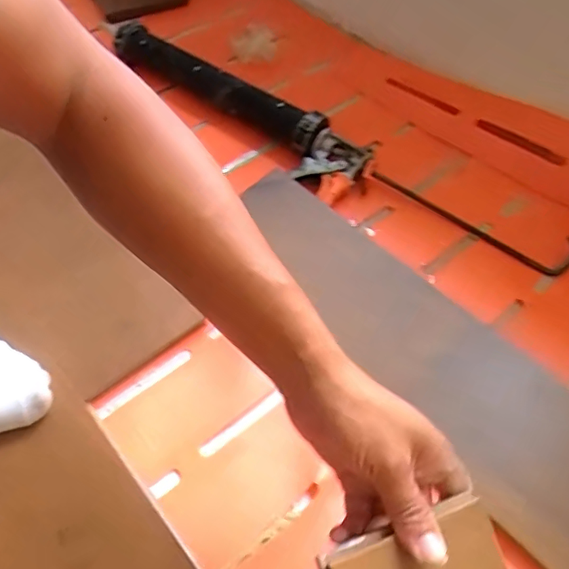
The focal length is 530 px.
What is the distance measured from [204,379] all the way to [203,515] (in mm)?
134

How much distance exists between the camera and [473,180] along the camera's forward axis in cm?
72.9

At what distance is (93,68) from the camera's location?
319mm

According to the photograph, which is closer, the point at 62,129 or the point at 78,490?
the point at 62,129

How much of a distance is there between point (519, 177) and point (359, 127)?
0.813 ft

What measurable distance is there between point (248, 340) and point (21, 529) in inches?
11.22

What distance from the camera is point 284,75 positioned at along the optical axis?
0.842 m

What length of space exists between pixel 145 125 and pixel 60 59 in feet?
0.194

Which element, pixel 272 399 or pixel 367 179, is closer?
pixel 272 399

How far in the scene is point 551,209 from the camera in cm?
67.9

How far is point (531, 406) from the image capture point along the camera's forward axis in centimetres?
50.9

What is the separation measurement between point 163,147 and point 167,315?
29.7cm

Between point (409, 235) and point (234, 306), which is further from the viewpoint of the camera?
point (409, 235)

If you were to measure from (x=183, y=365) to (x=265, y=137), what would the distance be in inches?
13.76

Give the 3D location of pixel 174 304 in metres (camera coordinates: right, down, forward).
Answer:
(-0.126, 0.023, 0.603)

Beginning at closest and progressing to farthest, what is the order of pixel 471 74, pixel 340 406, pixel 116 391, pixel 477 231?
pixel 340 406 < pixel 116 391 < pixel 477 231 < pixel 471 74

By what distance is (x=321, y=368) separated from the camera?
0.330 metres

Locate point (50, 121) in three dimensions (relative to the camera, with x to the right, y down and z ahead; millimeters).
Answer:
(-143, -100, 322)

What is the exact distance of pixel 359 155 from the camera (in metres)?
0.705

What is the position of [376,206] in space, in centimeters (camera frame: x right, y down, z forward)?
(12.0, -10.1, 68.8)

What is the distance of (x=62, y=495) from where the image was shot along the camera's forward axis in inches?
18.49

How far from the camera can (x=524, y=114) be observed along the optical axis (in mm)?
701

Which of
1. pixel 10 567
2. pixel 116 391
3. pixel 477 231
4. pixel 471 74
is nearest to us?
pixel 10 567
